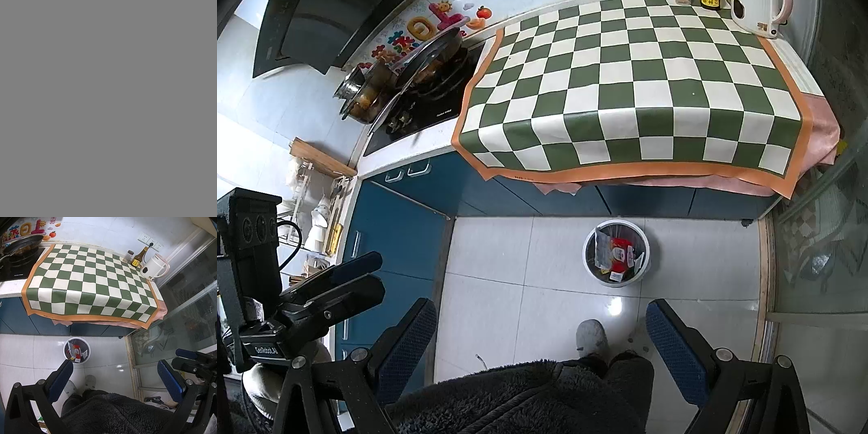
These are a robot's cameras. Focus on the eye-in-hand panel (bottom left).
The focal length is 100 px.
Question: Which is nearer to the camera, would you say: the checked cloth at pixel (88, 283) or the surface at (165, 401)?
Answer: checked cloth at pixel (88, 283)

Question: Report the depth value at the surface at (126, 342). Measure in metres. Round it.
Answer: 1.38

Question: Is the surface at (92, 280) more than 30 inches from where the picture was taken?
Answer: No.

